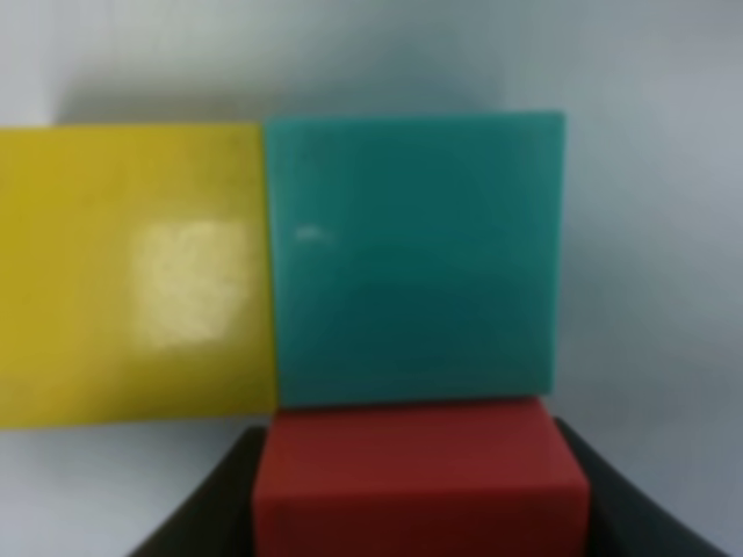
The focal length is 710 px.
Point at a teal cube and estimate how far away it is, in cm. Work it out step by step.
Position in the image: (416, 225)
Edge pixels: (273, 263), (558, 256)
Apparent size = √((558 - 273)² + (263 - 256)²) = 285 px
Real size ≈ 4.2 cm
Depth = focal length × real size / apparent size = 710 × 4.2 / 285 = 10.5 cm
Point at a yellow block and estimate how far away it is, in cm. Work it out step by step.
Position in the image: (135, 296)
Edge pixels: (125, 127), (138, 419)
Apparent size = √((138 - 125)² + (419 - 127)²) = 292 px
Real size ≈ 4.3 cm
Depth = focal length × real size / apparent size = 710 × 4.3 / 292 = 10.5 cm
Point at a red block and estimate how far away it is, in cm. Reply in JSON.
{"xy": [473, 478], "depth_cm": 10.0}
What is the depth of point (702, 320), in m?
0.14
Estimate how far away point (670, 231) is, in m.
0.13
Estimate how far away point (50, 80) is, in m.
0.12
